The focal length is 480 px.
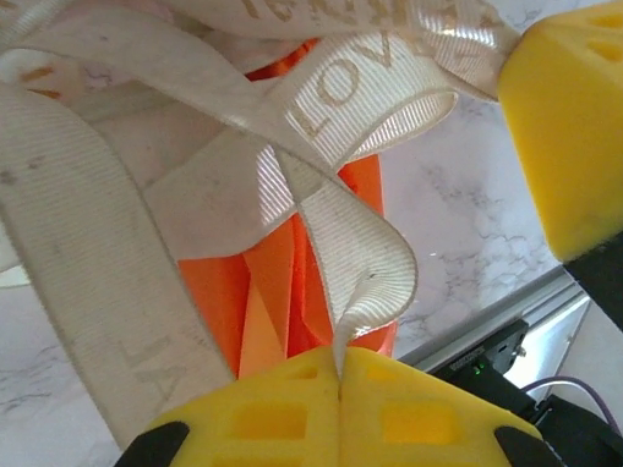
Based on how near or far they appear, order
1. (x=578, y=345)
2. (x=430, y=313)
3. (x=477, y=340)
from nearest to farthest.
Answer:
1. (x=430, y=313)
2. (x=477, y=340)
3. (x=578, y=345)

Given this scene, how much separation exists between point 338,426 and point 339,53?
0.218 ft

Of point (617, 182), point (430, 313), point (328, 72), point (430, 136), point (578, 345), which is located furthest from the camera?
point (578, 345)

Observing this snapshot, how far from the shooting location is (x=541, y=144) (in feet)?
0.27

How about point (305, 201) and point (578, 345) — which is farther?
point (578, 345)

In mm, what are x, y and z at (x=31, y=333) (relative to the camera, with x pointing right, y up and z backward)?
(-97, -34, -170)

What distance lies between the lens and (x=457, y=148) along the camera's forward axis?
274mm

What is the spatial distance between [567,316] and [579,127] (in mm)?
598

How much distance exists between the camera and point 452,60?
8.9 centimetres

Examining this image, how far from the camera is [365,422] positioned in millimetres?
66

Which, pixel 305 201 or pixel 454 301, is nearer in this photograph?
pixel 305 201

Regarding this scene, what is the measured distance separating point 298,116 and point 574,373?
751 millimetres

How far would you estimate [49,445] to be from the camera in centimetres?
19.8

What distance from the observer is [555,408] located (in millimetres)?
373

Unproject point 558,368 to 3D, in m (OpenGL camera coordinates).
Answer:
(0.370, -0.203, -0.698)

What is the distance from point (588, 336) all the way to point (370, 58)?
0.71 m

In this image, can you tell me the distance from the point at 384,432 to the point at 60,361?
0.505ft

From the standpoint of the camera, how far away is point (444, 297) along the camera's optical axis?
0.35 meters

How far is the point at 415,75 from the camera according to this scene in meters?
0.09

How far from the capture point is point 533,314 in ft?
1.67

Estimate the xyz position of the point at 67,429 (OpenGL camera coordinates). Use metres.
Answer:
(-0.099, -0.080, -0.200)

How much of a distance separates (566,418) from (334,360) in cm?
36.0

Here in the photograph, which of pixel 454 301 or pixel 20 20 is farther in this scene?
pixel 454 301
